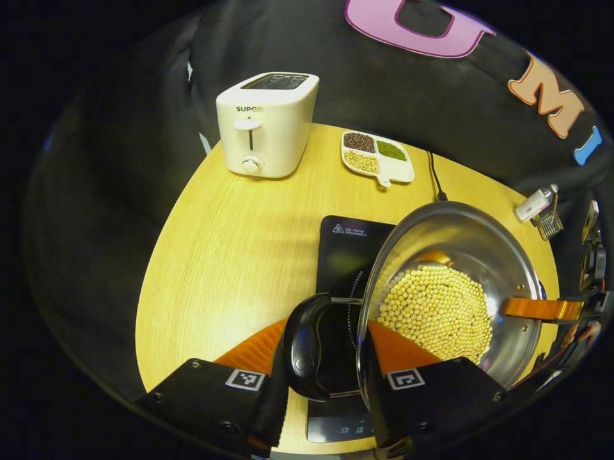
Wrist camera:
Operator: Guess how far the cooktop at column 342, row 255 is from the lens. Measure in cm.
Robot: 21.3 cm
Operator: Between the spot at column 270, row 335 and the cooktop at column 342, row 255, how far is it? Measure in cm.
Robot: 12.5 cm
Operator: Please determine how far apart the spot at column 236, row 195 and the spot at column 306, row 383 are. Measure in cm.
Robot: 29.0 cm
Operator: What's the camera's distance to the spot at column 270, row 335? Measure in cm.
Robot: 11.4 cm
Operator: Distance between the spot at column 443, row 236 and the spot at column 278, row 123 please
Measure in cm.
Robot: 25.7 cm
Operator: I'm trying to figure out if the spot at column 324, row 89 or the spot at column 265, row 333 is closer to the camera. Which?
Robot: the spot at column 265, row 333
Operator: The spot at column 306, row 383 — depth? Measure in cm.
Robot: 8.7 cm
